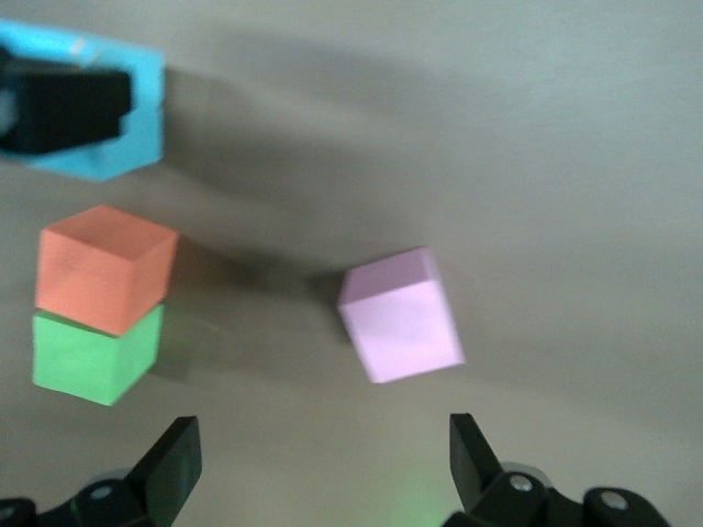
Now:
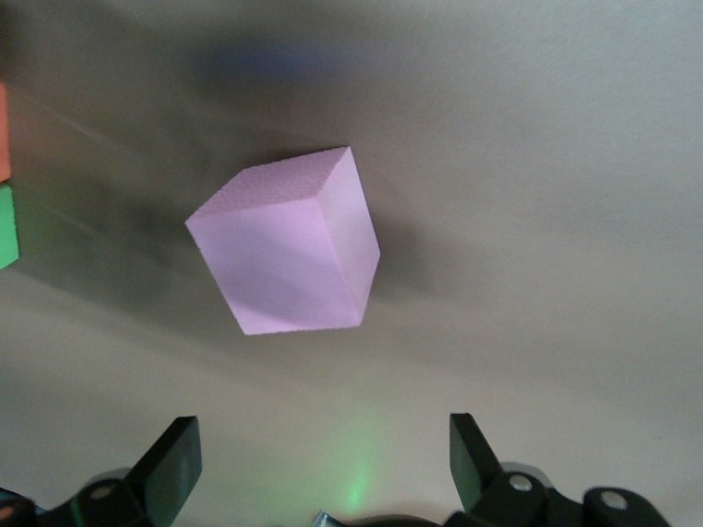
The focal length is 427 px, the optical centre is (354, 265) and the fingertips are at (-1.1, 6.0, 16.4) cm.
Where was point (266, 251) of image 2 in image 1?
[396, 319]
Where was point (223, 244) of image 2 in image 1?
[366, 318]
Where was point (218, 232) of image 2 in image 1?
[363, 310]
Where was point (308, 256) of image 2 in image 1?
[425, 319]
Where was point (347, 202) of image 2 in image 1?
[434, 282]
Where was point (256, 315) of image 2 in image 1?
[388, 366]
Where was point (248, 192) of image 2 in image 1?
[373, 283]
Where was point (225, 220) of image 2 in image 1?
[368, 301]
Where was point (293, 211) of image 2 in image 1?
[415, 290]
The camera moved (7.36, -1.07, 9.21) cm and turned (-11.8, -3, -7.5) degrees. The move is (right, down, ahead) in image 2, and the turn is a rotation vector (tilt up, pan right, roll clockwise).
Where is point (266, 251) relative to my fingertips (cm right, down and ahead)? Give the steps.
In image 1: (396, 319)
Lens distortion: small
Without the rotation = (396, 319) rotated by (11.8, 3, 7.5) degrees = (417, 237)
Parallax in x = 417 - 266 = 151 px
Pixels from centre = 417 - 354 = 63 px
Depth = (focal length × move right - pixels from centre × move ahead) / parallax = (427 × 7.36 - 63 × 9.21) / 151 = (3142.72 - 580.23) / 151 = 2562.49 / 151 = 17.0 cm
Right of the camera = (x - centre x) × depth / focal length = (266 - 354) × 17.0 / 427 = -3.5 cm
Down from the camera = (y - centre y) × depth / focal length = (251 - 265) × 17.0 / 427 = -0.6 cm
Offset = (right, down, depth) - fingertips = (-3.5, -0.6, 17.0) - (-1.1, 6.0, 16.4) = (-2.4, -6.6, 0.6) cm
Would closing now pinch that exact spot? no
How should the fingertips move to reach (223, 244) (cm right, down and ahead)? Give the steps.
In image 1: (366, 318)
Lens distortion: small
Without the rotation = (366, 318) rotated by (11.8, 3, 7.5) degrees = (387, 233)
Parallax in x = 387 - 223 = 164 px
Pixels from centre = 387 - 354 = 33 px
Depth = (focal length × move right - pixels from centre × move ahead) / parallax = (427 × 7.36 - 33 × 9.21) / 164 = (3142.72 - 303.93) / 164 = 2838.79 / 164 = 17.3 cm
Right of the camera = (x - centre x) × depth / focal length = (223 - 354) × 17.3 / 427 = -5.3 cm
Down from the camera = (y - centre y) × depth / focal length = (244 - 265) × 17.3 / 427 = -0.9 cm
Offset = (right, down, depth) - fingertips = (-5.3, -0.9, 17.3) - (-1.1, 6.0, 16.4) = (-4.2, -6.9, 0.9) cm
Would closing now pinch that exact spot? no
